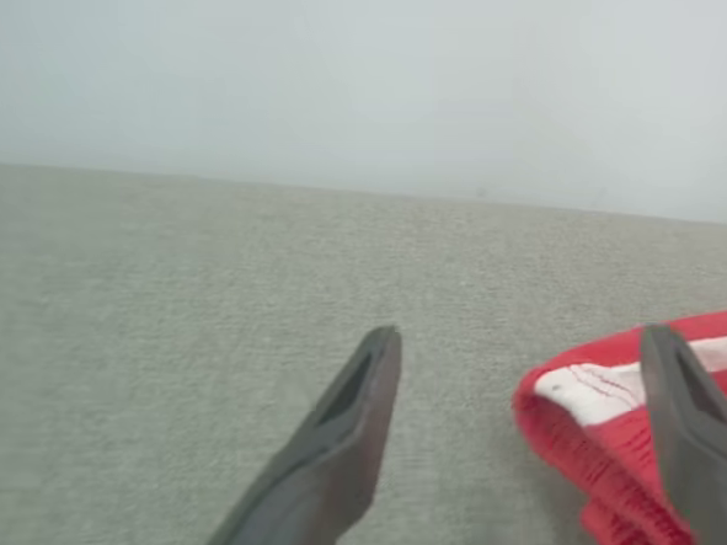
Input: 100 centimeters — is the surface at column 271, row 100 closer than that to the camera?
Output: yes
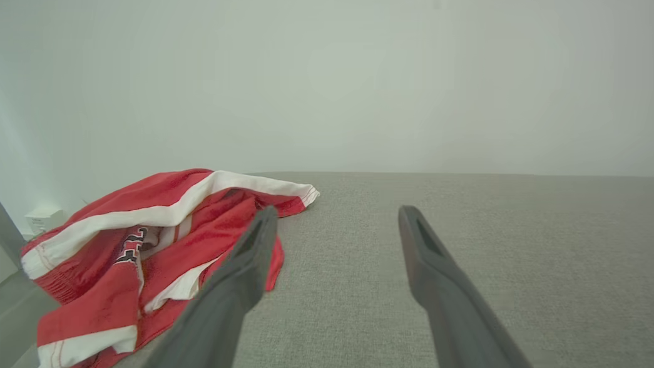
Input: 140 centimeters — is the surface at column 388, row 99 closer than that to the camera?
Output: yes
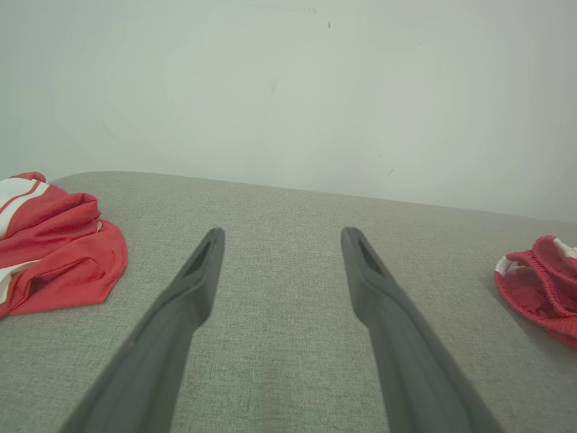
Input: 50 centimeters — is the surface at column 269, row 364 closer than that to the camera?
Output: yes
